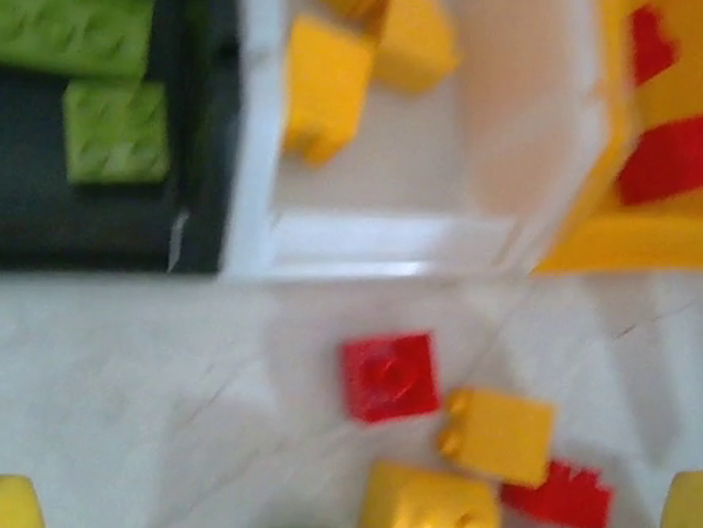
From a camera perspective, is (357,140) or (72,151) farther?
(357,140)

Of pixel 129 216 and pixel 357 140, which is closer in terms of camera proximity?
pixel 129 216

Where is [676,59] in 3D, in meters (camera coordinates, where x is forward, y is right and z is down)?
(0.314, 0.164, -0.103)

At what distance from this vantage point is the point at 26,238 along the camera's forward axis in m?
0.182

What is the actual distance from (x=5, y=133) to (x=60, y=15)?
4.6 centimetres

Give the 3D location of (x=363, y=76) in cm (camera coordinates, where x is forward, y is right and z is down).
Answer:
(23.0, 0.4, -6.9)

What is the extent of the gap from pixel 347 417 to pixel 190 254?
0.096 m

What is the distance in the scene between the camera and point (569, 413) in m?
0.284

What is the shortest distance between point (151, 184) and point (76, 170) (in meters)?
0.026

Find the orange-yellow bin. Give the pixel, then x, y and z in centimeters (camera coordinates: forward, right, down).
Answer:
(656,243), at (26.1, 12.8, -0.9)

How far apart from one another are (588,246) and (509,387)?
72 millimetres

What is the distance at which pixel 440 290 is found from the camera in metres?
0.269

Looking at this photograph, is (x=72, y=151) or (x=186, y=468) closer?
(x=72, y=151)

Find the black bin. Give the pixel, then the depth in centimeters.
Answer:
(40, 229), 18.1 centimeters

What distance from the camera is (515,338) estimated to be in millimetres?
279

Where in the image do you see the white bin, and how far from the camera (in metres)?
(402, 246), 0.222 metres

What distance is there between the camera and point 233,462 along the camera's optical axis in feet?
0.759

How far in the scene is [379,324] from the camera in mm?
258

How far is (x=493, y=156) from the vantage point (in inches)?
10.12

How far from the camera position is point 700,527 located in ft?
0.276
